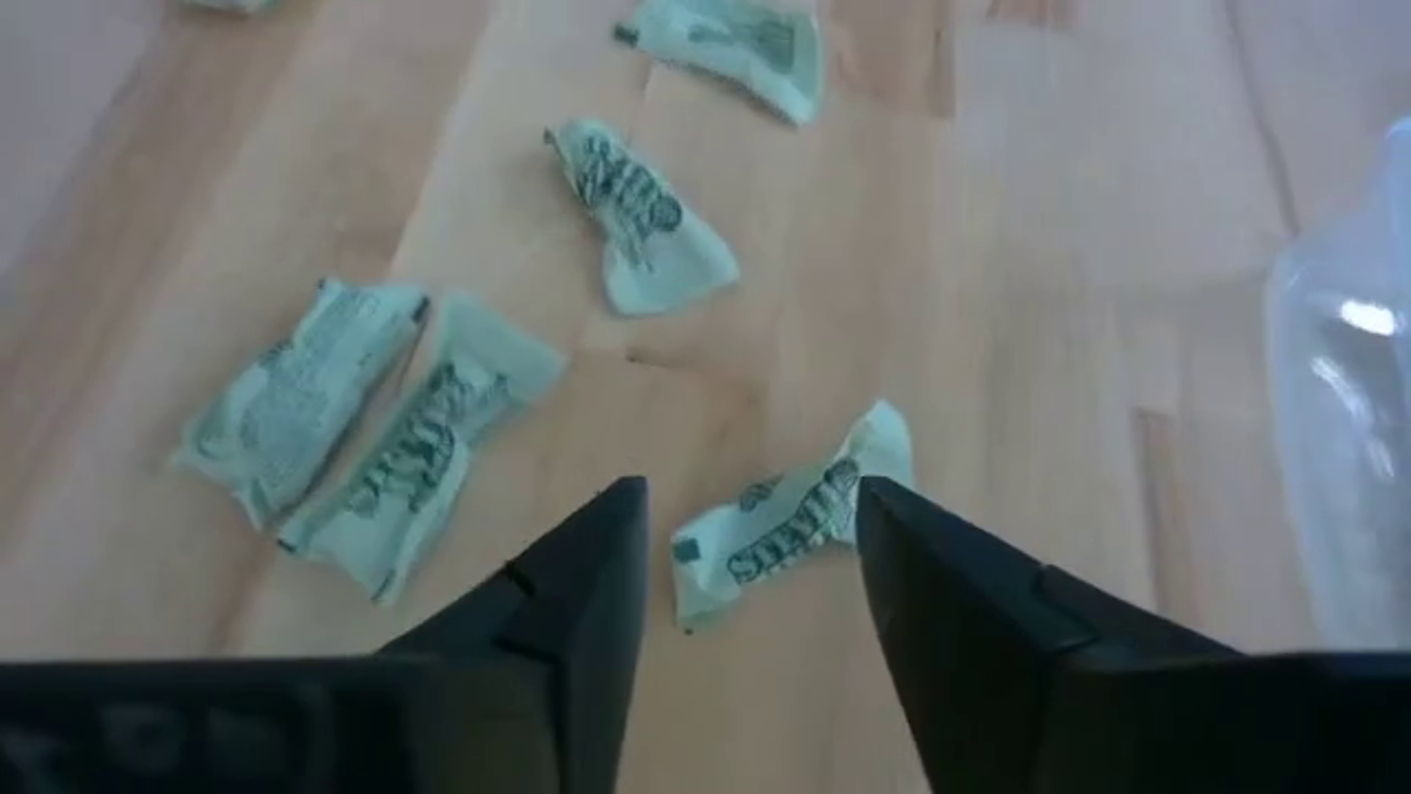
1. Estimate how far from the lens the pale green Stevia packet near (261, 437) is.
13.3 centimeters
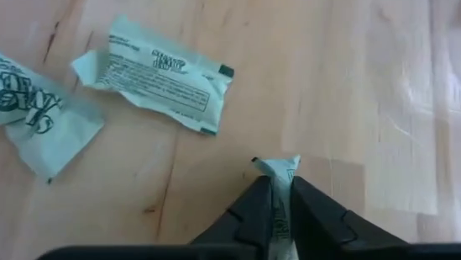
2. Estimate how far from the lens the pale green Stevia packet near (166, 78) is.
10.7 centimeters
